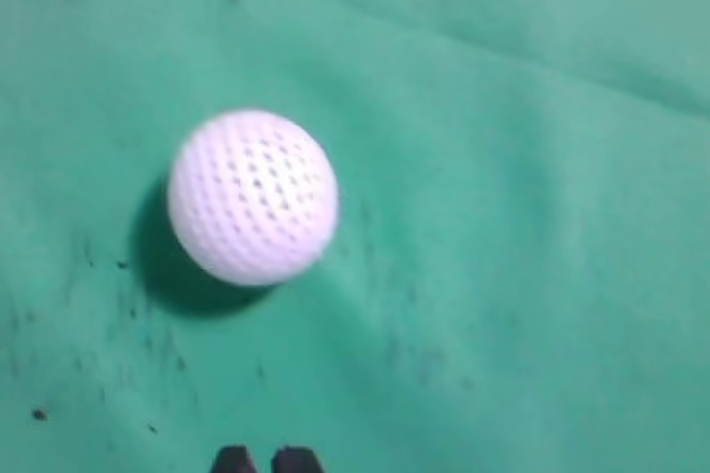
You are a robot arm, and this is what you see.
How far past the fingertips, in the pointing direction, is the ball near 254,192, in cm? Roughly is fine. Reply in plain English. The axial distance from the jaws to the ball near 254,192 is 7 cm.
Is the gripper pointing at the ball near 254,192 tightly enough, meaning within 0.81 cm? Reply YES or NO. NO.
